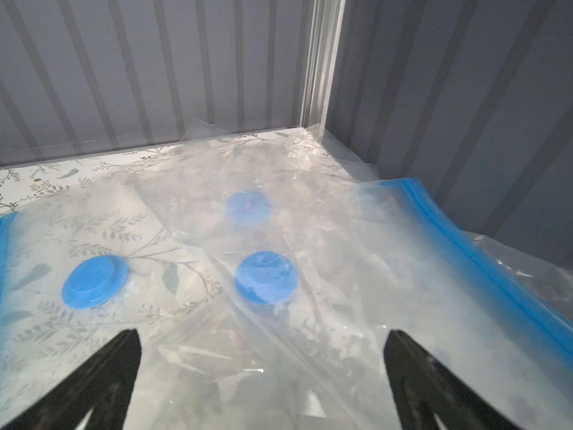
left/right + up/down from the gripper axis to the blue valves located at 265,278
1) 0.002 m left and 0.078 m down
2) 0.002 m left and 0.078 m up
1
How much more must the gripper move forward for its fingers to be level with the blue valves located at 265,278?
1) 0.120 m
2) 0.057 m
1
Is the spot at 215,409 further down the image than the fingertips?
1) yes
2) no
1
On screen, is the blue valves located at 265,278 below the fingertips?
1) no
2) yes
1
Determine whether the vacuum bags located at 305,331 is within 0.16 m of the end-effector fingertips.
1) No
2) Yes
2
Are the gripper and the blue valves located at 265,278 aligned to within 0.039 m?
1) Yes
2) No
2
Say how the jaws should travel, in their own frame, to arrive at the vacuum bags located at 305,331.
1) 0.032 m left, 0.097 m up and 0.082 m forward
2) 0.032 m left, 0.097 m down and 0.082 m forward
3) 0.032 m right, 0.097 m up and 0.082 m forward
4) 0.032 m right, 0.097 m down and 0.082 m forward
4
